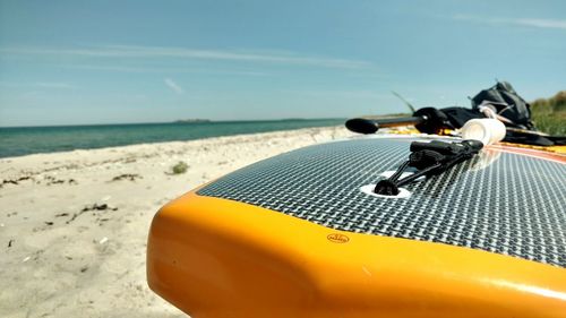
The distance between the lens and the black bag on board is 2.8 meters.
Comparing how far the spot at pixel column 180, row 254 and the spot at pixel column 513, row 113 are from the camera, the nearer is the spot at pixel column 180, row 254.
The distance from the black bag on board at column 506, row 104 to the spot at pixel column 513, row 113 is 0.1 meters.
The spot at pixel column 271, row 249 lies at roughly 1.1 meters from the camera.
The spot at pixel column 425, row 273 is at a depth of 1.0 meters.
